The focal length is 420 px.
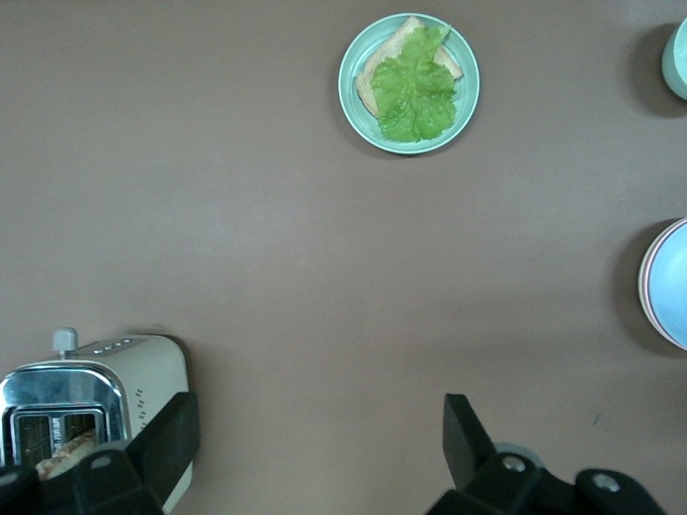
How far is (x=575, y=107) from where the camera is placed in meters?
0.597

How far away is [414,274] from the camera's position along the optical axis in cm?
61.1

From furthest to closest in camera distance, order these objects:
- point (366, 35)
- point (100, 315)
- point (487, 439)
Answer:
point (100, 315) > point (366, 35) > point (487, 439)

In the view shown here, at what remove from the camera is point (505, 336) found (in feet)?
2.003

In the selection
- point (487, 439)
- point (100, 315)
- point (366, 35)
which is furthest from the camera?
point (100, 315)

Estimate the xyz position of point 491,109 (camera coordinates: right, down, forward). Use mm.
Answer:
(209, -221, 601)

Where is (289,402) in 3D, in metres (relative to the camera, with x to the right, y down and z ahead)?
(-0.087, 0.212, 0.624)

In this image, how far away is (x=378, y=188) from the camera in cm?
61.0

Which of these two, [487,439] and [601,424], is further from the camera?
[601,424]

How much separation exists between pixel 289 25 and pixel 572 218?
1.646 ft

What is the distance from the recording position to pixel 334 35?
0.605m

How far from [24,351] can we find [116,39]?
49.4 centimetres

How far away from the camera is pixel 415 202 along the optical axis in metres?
0.609

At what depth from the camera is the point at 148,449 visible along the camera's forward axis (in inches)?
4.52

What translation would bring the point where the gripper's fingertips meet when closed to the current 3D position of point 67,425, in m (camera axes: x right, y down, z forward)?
(-0.304, 0.122, 0.299)

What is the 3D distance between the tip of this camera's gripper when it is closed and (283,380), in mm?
480

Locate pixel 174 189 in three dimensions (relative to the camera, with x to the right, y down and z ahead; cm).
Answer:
(-25.7, -10.9, 61.9)

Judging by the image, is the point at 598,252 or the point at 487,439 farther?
the point at 598,252

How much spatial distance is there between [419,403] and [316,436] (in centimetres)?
16.2

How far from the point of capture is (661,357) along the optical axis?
605 millimetres

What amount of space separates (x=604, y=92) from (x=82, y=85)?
77.0 cm

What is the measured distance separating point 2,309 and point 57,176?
8.72 inches

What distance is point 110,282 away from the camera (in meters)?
0.626

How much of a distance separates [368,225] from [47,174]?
49.1cm

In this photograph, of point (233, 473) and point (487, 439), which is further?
point (233, 473)

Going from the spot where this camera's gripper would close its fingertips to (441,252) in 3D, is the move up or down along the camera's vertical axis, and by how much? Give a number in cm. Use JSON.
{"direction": "up", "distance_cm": 7.6}

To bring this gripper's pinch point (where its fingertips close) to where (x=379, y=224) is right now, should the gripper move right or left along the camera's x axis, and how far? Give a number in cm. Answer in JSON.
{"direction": "right", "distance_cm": 5.8}
